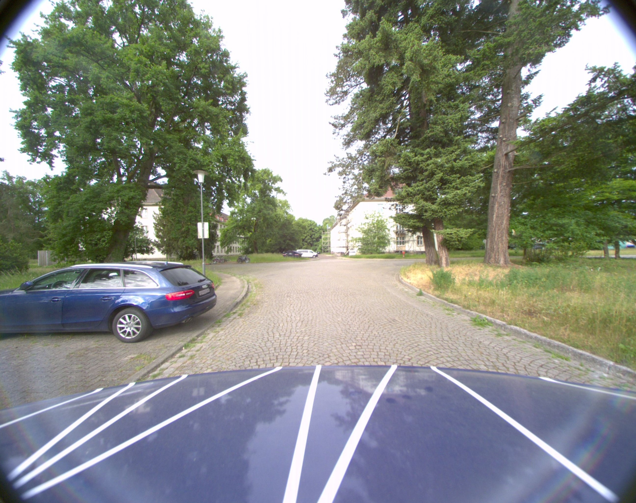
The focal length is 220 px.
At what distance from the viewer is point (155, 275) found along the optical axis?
444 centimetres

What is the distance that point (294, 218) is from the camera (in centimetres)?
7728

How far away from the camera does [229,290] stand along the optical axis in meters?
9.86

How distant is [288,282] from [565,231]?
41.6 ft

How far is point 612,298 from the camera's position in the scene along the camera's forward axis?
4628mm

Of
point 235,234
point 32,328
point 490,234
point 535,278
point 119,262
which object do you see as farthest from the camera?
point 235,234

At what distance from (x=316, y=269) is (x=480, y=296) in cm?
1447

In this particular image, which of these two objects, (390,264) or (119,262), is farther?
(390,264)

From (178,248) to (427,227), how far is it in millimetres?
36810

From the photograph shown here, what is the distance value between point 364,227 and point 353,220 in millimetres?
15105

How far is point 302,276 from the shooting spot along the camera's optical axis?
48.4 feet

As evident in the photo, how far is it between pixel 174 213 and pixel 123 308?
17025 mm

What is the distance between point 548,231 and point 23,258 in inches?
1354

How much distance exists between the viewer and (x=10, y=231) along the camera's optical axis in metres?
53.9

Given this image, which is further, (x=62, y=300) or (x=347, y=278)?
(x=347, y=278)

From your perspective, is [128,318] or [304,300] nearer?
[128,318]

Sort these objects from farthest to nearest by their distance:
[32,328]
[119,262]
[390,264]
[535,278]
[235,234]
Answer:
[235,234] > [390,264] > [119,262] > [535,278] > [32,328]

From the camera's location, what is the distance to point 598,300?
5.95 meters

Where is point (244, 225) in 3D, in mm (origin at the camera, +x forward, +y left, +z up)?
(52326, 17547, 6578)

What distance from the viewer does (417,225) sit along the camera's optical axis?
490 inches

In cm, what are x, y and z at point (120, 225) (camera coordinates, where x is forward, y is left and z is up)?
(1833, 1632, 230)

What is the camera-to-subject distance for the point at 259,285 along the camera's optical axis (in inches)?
463

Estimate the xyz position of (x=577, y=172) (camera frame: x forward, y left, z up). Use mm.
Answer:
(10541, -12187, 3833)
